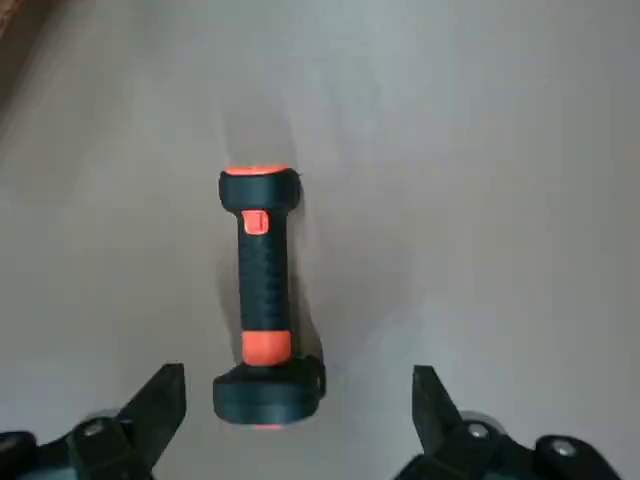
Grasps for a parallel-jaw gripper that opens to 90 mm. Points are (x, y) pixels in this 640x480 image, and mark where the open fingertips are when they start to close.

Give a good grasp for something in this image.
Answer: [[230, 284], [306, 282]]

